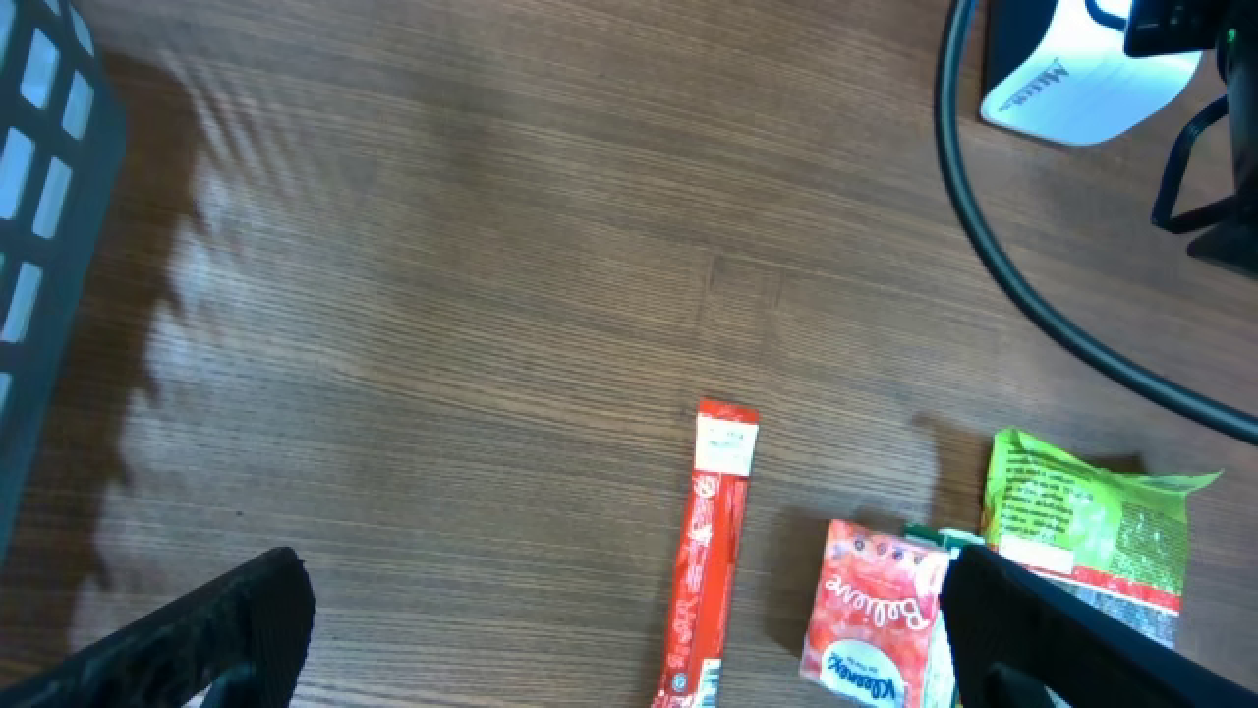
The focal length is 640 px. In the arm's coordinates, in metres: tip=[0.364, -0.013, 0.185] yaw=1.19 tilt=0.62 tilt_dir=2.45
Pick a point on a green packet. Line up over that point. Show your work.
Green packet: at (1089, 522)
Where the gripper would land: (534, 485)
Error right in the image ≈ 0.276 m
Error up in the image ≈ -0.020 m
Image right, in the arm's axes = (cos(yaw), sin(yaw)) = (cos(1.19), sin(1.19)) = (0.372, 0.928)
Image up, in the arm's axes = (-sin(yaw), cos(yaw)) = (-0.928, 0.372)
Move = error right × image right + error up × image up = 0.276 × (0.372, 0.928) + (-0.020) × (-0.928, 0.372) = (0.121, 0.249) m
Goal = tip + move = (0.364, -0.013) + (0.121, 0.249) = (0.485, 0.236) m
Distance to move = √(0.121² + 0.249²) = 0.277 m
Lined up before moving (within 0.02 m)? 0.277 ≥ 0.02, so no
